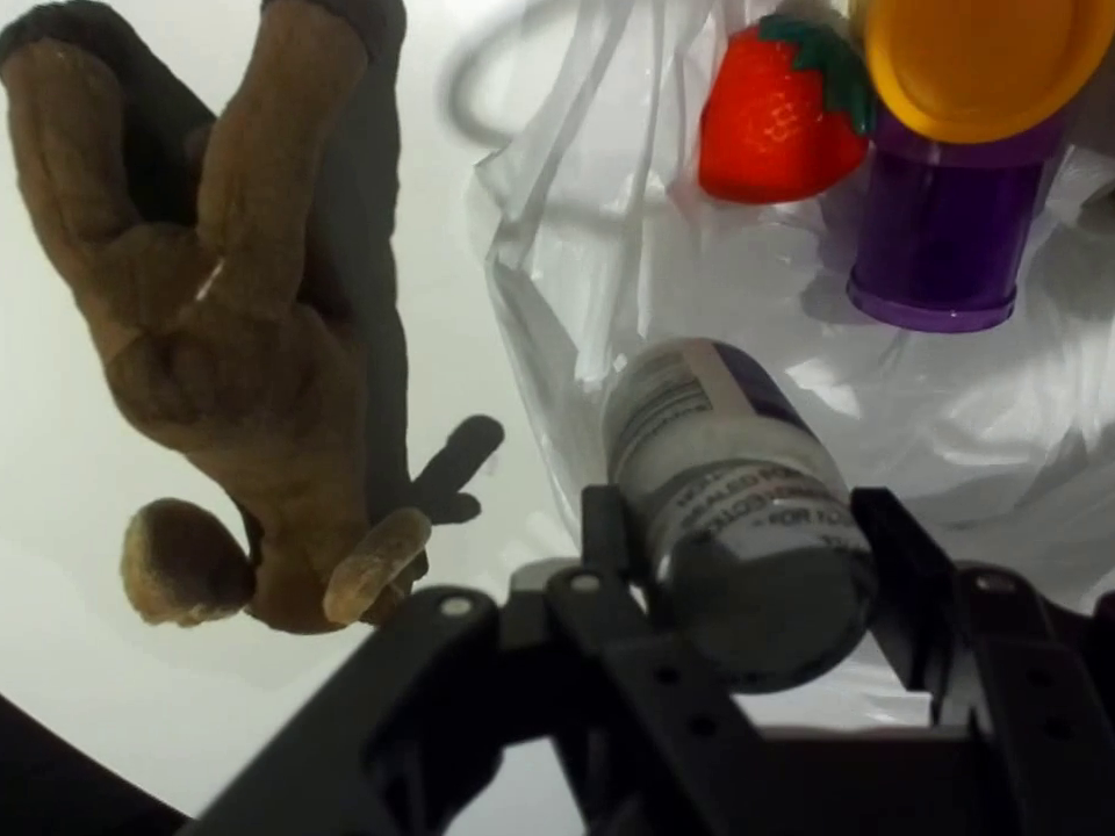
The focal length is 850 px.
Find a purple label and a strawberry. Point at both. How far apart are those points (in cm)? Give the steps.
Purple label: at (755, 383), depth: about 18.0 cm
Strawberry: at (772, 121), depth: about 21.1 cm
Gap in the image plane: about 6.7 cm
Depth gap = 21.1 - 18.0 = 3.1 cm
Total distance = sqrt(gap in the image plane^2 + depth gap^2) = sqrt(6.7^2 + 3.1^2) = 7.4 cm
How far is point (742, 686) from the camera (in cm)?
14.8
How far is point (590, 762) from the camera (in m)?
0.107
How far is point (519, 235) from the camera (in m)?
0.208
